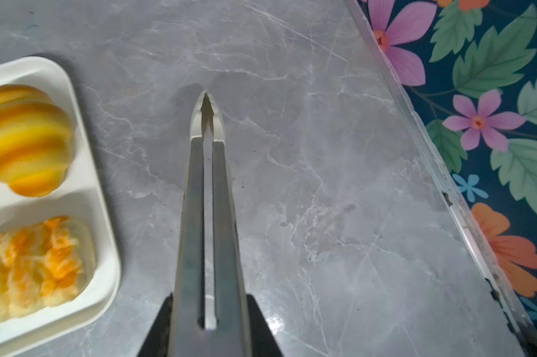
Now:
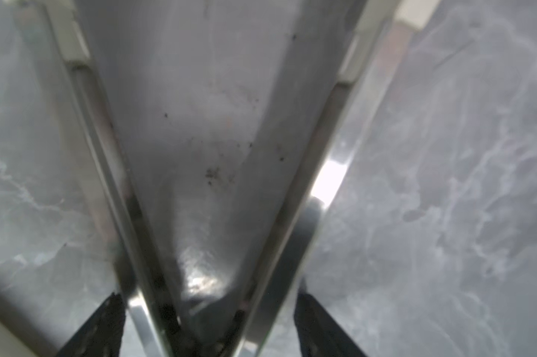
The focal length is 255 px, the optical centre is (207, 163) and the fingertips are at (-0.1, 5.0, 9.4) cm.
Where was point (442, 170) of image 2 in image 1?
[294, 209]
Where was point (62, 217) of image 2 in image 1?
[156, 181]
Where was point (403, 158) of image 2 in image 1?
[282, 200]
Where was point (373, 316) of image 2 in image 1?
[264, 268]
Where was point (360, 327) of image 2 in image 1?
[258, 273]
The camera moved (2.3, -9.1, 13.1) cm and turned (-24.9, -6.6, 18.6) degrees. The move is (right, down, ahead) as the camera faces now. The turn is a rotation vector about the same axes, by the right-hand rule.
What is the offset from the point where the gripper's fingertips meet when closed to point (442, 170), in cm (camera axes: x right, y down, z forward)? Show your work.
Match in image 1: (294, 209)
Lens distortion: small
Corrected for the turn = (294, 209) rotated by (24.9, 6.6, -18.6) degrees = (325, 59)
Shift in x = 325 - 442 = -117 px
Pixels from centre = 325 - 207 = 118 px
Depth = (focal length * move right - pixels from centre * move ahead) / shift = (255 * 2.3 - 118 * 13.1) / (-117) = (586.5 - 1545.8) / (-117) = -959.3 / (-117) = 8.2 cm
Right of the camera = (x - centre x) * depth / focal length = (442 - 207) * 8.2 / 255 = 7.6 cm
Down from the camera = (y - centre y) * depth / focal length = (170 - 163) * 8.2 / 255 = 0.2 cm
From the fingertips = (right, down, depth) - fingertips = (7.6, 0.2, 8.2) - (-0.1, 5.0, 9.4) = (7.7, -4.8, -1.2) cm
Between the fingers? no
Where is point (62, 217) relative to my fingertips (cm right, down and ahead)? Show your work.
Match in image 1: (156, 181)
Lens distortion: small
Corrected for the turn = (156, 181) rotated by (24.9, 6.6, -18.6) degrees = (174, 80)
Shift in y = 80 - 217 = -137 px
Pixels from centre = 80 - 163 = -83 px
Depth = (focal length * move down - pixels from centre * move ahead) / shift = (255 * (-9.1) - (-83) * 13.1) / (-137) = (-2320.5 - (-1087.3)) / (-137) = -1233.2 / (-137) = 9.0 cm
Right of the camera = (x - centre x) * depth / focal length = (62 - 207) * 9.0 / 255 = -5.1 cm
Down from the camera = (y - centre y) * depth / focal length = (217 - 163) * 9.0 / 255 = 1.9 cm
From the fingertips = (right, down, depth) - fingertips = (-5.1, 1.9, 9.0) - (-0.1, 5.0, 9.4) = (-5.0, -3.1, -0.4) cm
Between the fingers? no
